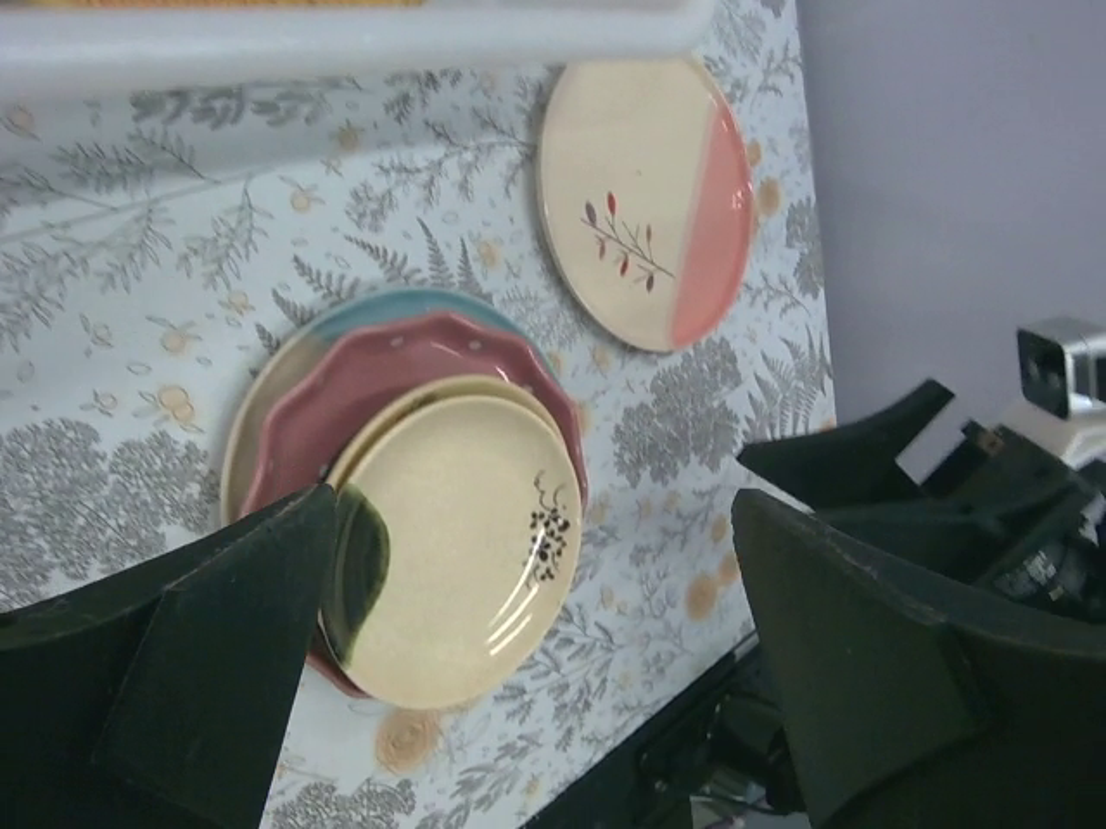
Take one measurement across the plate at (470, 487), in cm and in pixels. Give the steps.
True size ~ 15.0 cm
Opposite edges: (435, 708), (477, 395)
Size in the image = sqrt((477 - 435)**2 + (708 - 395)**2) = 316 px
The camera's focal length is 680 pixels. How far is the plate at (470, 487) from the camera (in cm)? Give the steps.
Depth = focal length * true size / size in the image = 680 * 15.0 / 316 = 32.3 cm
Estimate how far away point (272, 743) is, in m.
0.12
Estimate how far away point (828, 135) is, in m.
0.62
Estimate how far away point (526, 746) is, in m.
0.43
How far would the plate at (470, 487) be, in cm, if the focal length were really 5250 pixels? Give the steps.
Depth = focal length * true size / size in the image = 5250 * 15.0 / 316 = 249.2 cm
